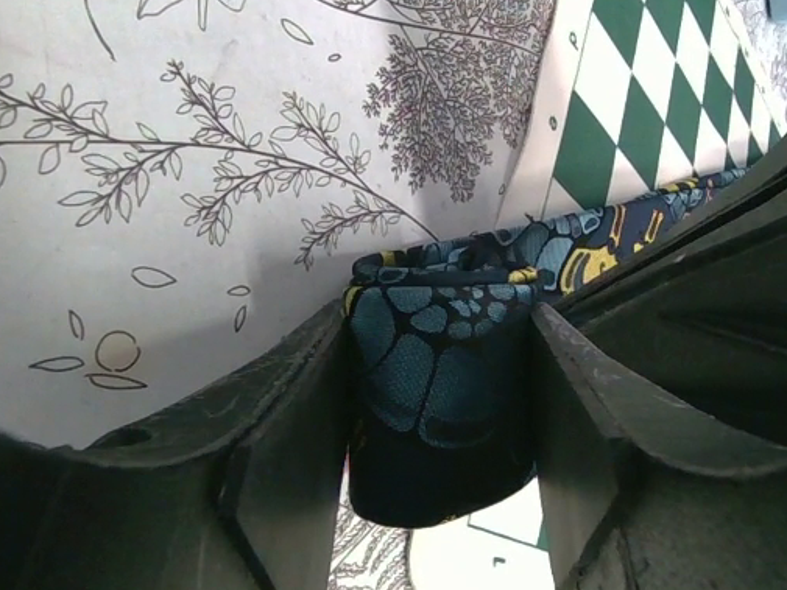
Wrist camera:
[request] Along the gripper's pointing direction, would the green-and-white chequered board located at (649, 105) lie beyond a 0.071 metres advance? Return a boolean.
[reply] true
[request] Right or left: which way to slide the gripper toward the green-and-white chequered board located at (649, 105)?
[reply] right
